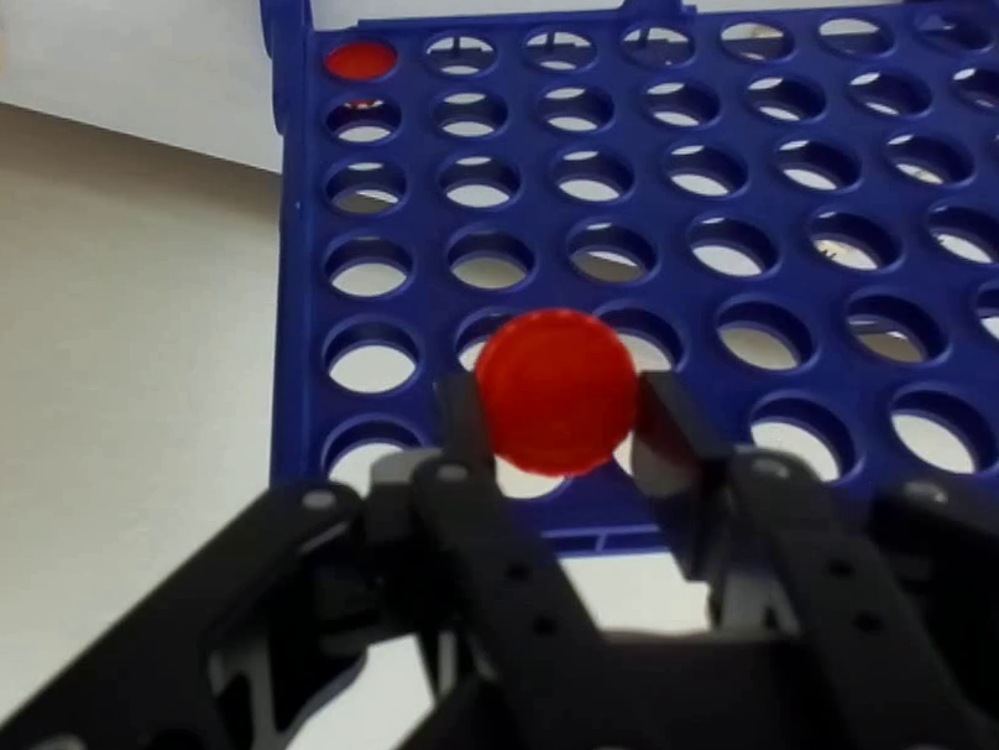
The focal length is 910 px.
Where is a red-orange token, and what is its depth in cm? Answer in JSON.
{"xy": [556, 370], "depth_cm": 15.9}
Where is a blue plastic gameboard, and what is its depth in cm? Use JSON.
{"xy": [836, 181], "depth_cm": 28.7}
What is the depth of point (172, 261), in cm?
43.8
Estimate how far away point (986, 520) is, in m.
0.113
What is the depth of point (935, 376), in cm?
23.0
